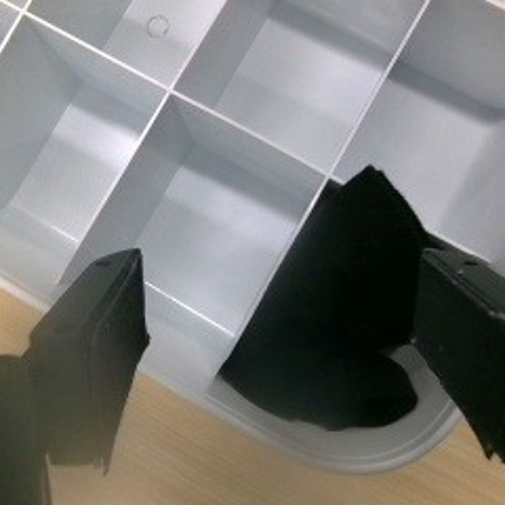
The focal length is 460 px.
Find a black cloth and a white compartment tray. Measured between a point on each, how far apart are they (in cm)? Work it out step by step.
Black cloth: pixel (339, 320), depth ≈ 15.6 cm
White compartment tray: pixel (62, 131), depth ≈ 21.3 cm
Offset in the image plane ≈ 14.1 cm
Depth offset = 21.3 - 15.6 = 5.7 cm
Total distance = √(offset in the image plane² + depth offset²) = √(14.1² + 5.7²) = 15.2 cm
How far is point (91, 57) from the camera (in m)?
0.167
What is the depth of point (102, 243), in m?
0.169
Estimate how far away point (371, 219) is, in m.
0.148
